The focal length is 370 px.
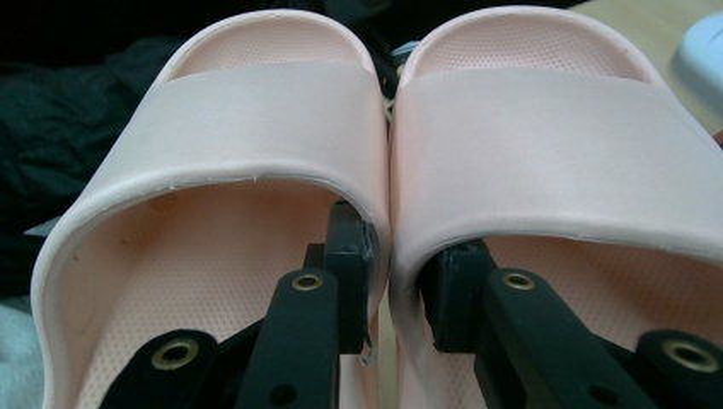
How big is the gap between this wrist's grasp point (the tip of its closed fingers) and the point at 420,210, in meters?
0.028

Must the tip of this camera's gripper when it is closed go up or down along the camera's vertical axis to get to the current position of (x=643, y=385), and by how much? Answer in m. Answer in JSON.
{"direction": "down", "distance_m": 0.021}

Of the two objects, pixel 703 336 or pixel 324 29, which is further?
pixel 324 29

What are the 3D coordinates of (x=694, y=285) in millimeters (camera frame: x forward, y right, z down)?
(98, 89, 22)

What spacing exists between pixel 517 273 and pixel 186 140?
0.079m

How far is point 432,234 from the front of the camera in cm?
7.8

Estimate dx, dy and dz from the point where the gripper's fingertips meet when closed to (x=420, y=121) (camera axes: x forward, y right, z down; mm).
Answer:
(-3, 9, -31)

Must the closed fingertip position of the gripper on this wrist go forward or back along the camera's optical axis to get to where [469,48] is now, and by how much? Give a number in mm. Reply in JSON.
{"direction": "forward", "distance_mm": 33}

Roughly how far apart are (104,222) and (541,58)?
16.0cm

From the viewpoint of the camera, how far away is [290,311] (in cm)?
6.2

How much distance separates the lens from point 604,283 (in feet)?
0.377

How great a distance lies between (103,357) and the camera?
103mm

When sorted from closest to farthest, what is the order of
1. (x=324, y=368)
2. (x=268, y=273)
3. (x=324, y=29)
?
(x=324, y=368), (x=268, y=273), (x=324, y=29)

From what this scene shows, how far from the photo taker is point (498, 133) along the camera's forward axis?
8.8 cm

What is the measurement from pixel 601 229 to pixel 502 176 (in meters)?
0.021

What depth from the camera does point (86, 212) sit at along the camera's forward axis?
8.2 cm

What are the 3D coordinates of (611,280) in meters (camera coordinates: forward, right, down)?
(0.114, 0.078, 0.024)

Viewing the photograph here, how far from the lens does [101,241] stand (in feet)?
0.329

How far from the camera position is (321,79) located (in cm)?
11.3

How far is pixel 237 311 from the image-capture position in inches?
4.94

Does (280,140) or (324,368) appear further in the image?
(280,140)

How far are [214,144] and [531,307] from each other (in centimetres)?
7.4

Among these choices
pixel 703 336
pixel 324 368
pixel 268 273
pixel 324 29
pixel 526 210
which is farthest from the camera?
pixel 324 29

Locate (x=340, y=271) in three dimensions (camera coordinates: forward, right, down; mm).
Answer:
(78, -4, 14)

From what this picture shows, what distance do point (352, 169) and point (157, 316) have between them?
0.082m

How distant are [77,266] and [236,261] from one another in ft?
0.183

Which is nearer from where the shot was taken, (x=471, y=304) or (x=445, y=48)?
(x=471, y=304)
